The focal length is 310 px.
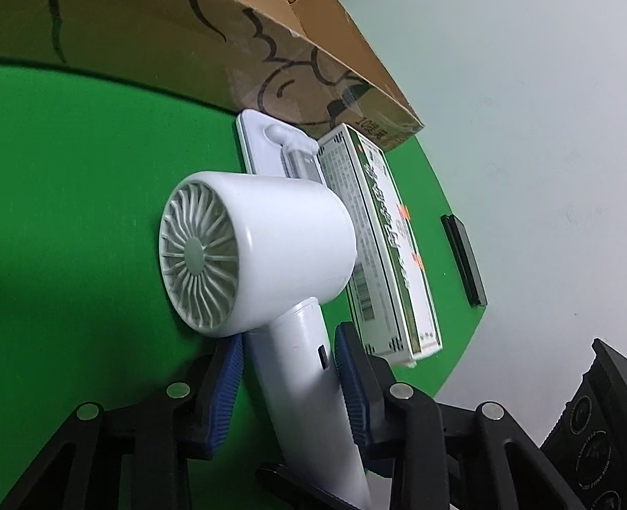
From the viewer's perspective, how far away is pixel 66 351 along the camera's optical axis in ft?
0.267

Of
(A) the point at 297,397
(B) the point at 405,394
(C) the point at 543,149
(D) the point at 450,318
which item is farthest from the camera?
(C) the point at 543,149

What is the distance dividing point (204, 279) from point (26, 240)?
76 millimetres

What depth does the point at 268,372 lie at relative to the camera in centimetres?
10.9

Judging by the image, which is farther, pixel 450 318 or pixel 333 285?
pixel 450 318

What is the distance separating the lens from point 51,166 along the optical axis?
0.312 feet

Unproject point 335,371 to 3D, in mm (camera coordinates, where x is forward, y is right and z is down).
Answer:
(109, 9, 43)

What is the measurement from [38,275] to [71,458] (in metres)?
0.071

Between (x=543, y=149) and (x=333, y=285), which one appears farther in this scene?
(x=543, y=149)

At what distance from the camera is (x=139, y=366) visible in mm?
101

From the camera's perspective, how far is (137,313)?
0.355 ft

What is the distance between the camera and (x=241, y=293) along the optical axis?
88mm

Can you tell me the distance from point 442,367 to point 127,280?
13.20 inches

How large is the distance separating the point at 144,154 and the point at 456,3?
0.976m

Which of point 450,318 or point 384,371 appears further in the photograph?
point 450,318

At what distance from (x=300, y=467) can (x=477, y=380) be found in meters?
0.756

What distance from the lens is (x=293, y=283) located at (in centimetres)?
10.2

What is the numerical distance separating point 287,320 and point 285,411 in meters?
0.035

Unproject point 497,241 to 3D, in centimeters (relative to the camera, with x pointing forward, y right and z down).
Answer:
(64.9, 43.8, -2.9)

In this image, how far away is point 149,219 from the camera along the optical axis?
4.94 inches

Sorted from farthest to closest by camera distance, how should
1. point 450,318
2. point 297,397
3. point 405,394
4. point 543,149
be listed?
point 543,149 > point 450,318 > point 297,397 > point 405,394

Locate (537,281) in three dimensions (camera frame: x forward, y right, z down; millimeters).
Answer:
(591, 524, 65)

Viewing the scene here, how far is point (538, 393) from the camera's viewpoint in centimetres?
57.1
